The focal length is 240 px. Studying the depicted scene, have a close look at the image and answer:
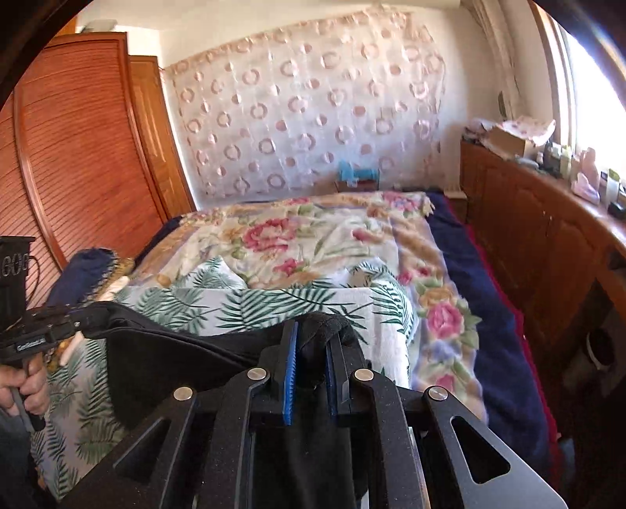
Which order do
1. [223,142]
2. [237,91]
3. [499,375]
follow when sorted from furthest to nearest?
1. [223,142]
2. [237,91]
3. [499,375]

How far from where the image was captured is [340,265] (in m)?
0.779

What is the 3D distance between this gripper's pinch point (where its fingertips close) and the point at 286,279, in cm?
63.7

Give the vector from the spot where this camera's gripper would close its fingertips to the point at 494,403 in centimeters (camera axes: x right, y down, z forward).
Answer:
(38.3, 23.9, 21.2)

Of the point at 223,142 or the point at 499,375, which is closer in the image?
the point at 499,375

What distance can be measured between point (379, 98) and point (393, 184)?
2.298ft

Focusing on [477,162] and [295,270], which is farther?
[477,162]

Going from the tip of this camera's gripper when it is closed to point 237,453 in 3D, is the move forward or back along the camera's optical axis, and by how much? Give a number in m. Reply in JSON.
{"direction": "back", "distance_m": 0.082}

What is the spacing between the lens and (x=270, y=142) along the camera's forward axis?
1770 mm

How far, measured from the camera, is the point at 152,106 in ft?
4.663

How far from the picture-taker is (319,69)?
135.8 cm

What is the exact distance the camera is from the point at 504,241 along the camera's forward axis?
1.109m

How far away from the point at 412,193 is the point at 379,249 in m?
0.569

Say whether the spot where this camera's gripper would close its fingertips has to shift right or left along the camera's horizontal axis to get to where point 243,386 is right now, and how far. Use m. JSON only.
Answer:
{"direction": "left", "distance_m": 0.023}

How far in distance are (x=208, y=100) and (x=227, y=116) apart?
253mm

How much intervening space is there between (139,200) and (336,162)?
1431 mm

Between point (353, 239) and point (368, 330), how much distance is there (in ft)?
2.236

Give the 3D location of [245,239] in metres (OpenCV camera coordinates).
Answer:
(-0.273, -0.135, 1.029)

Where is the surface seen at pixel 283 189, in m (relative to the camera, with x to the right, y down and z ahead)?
(-0.219, -0.685, 2.003)

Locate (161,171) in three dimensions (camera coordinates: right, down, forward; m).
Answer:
(-1.275, -0.857, 1.720)

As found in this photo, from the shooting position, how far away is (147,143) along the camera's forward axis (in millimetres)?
1009

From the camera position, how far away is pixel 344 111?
5.075ft

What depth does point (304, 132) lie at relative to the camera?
5.546 ft

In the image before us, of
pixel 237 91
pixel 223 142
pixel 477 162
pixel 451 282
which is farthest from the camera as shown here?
pixel 223 142

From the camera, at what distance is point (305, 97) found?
151.6cm

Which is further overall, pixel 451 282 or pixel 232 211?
pixel 232 211

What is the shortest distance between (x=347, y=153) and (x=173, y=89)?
1.689 m
